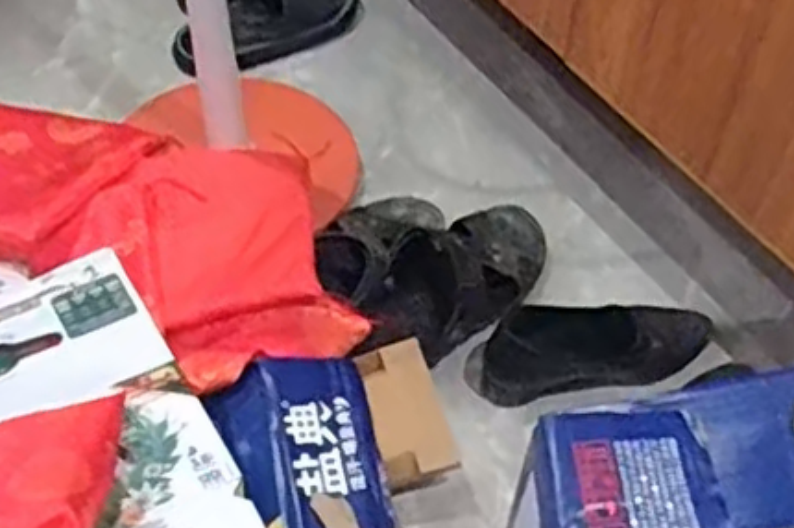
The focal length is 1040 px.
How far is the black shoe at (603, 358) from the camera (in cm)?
97.5
